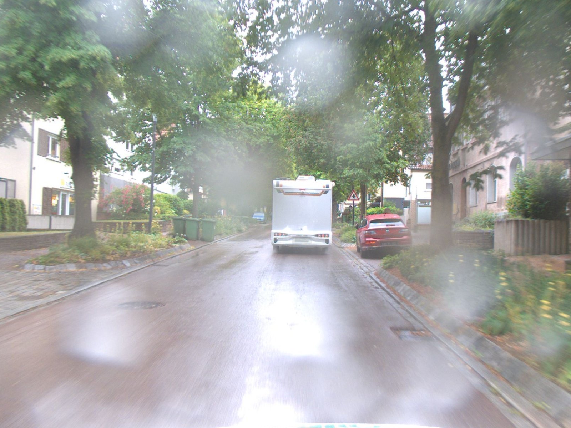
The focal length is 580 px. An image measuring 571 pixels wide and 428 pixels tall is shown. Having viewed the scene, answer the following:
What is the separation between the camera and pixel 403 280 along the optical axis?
1189cm

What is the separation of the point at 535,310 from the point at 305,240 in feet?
49.1

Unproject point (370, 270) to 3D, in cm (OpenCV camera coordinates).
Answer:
(238, 149, 1598)

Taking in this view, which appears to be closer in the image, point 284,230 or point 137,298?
point 137,298

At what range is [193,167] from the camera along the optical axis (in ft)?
92.2

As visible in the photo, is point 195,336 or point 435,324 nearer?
point 195,336

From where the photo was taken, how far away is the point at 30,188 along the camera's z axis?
99.5 ft

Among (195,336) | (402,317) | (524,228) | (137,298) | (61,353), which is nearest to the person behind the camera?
(61,353)

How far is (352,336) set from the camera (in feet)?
24.0

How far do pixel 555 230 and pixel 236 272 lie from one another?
36.7 feet

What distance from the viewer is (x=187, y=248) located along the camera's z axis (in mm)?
22395

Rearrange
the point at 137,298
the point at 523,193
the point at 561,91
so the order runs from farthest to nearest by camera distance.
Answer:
1. the point at 523,193
2. the point at 561,91
3. the point at 137,298

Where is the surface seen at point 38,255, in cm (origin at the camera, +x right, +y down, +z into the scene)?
(-723, 115, 1715)

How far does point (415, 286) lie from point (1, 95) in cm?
942

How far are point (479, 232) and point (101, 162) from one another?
14.3 meters

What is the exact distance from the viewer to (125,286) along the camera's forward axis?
1193 centimetres

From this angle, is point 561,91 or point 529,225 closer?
point 561,91

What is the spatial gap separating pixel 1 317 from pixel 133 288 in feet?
11.6

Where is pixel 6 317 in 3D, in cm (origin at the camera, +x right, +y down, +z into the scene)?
(-404, 143, 853)

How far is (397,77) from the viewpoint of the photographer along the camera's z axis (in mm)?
16284

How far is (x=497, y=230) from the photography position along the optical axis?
68.4 feet

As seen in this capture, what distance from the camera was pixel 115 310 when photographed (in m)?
9.07

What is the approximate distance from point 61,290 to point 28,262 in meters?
3.58
